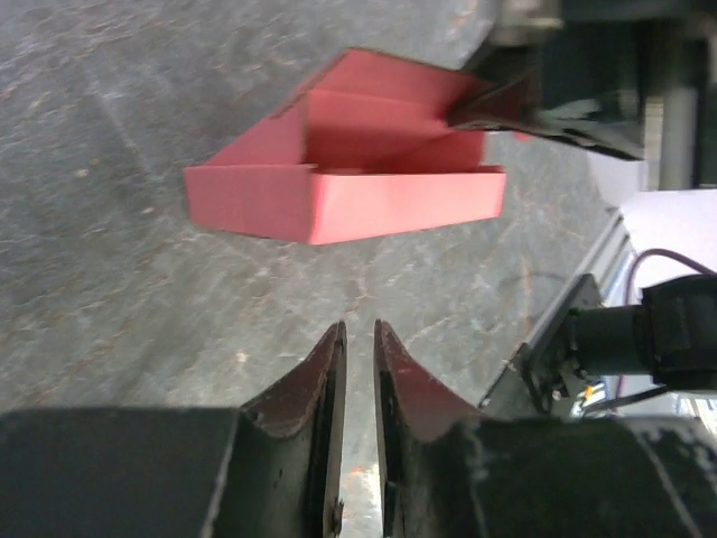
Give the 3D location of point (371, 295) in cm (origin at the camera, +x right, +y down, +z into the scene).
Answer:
(0.3, 1.5, 25.8)

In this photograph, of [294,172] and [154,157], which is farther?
[154,157]

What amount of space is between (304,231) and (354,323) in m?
0.114

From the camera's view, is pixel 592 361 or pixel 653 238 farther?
pixel 653 238

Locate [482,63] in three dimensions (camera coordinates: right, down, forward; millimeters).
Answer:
(41, -73, 155)

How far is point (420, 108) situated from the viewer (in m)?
0.176

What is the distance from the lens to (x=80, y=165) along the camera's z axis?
0.538 feet

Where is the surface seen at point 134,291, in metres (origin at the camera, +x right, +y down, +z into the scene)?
(-0.090, 0.009, 0.170)

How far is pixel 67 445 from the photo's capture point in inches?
1.37

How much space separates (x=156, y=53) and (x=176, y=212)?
2.86 inches

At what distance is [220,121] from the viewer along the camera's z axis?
209mm

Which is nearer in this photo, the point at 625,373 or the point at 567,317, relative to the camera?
the point at 625,373

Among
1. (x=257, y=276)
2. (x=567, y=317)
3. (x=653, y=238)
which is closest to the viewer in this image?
(x=257, y=276)

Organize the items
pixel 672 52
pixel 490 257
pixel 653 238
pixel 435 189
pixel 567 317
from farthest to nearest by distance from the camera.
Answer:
pixel 653 238
pixel 567 317
pixel 490 257
pixel 435 189
pixel 672 52

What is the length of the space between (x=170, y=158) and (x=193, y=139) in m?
0.015

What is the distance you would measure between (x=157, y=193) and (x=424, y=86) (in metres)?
0.116

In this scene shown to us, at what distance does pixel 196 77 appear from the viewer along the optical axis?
0.204 m

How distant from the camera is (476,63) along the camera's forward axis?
0.157m

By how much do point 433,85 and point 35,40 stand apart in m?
0.148

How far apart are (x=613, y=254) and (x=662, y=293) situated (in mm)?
249

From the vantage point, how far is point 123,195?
173mm

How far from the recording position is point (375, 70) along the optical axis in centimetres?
13.3

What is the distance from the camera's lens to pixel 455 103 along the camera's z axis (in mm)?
182
